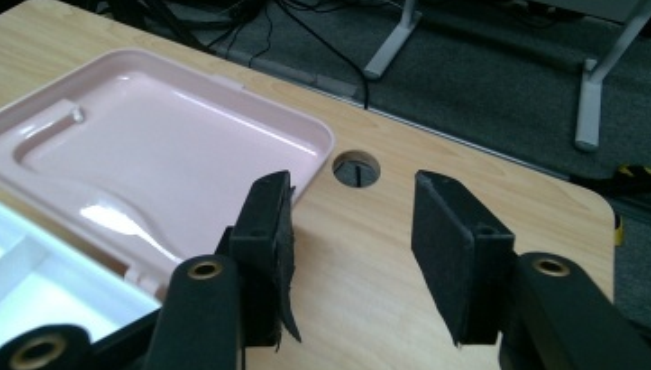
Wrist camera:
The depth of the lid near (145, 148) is 296 millimetres.
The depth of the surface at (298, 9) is 1729 millimetres.
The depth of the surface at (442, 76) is 1486 millimetres.
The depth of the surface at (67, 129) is 297 millimetres.
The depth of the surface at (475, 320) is 74 millimetres.
